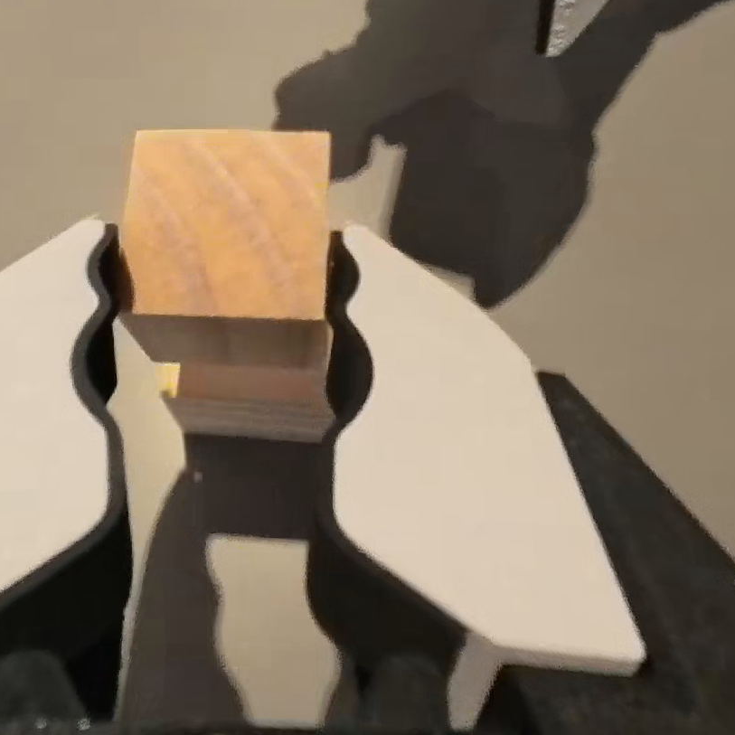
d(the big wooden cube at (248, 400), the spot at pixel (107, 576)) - 11.5 cm.
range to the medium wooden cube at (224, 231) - 13.2 cm.
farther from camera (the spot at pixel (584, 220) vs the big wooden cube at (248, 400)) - The spot at pixel (584, 220).
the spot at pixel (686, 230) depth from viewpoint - 28.1 cm.
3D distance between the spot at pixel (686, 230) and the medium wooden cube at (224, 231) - 20.3 cm.
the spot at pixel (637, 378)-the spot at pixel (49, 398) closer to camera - The spot at pixel (49, 398).
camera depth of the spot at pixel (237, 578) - 22.9 cm.
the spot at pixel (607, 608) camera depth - 7.4 cm.
